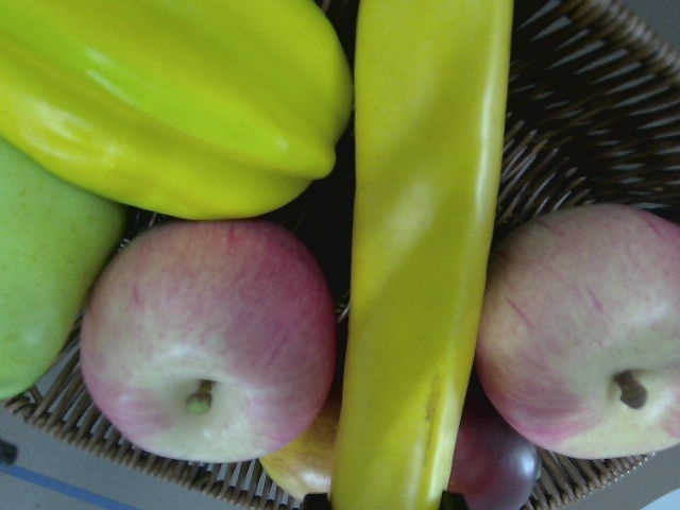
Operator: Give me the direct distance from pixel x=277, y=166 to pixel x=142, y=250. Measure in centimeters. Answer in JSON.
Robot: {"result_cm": 5.0}
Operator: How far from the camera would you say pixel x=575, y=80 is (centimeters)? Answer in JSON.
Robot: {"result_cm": 14.9}
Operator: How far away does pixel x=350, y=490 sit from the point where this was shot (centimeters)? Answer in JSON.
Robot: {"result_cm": 15.0}
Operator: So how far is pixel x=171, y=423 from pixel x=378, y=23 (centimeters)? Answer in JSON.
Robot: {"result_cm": 12.5}
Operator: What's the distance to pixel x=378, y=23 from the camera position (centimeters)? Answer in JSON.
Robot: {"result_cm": 11.9}
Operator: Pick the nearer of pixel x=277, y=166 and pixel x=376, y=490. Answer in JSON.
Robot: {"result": "pixel x=277, y=166"}
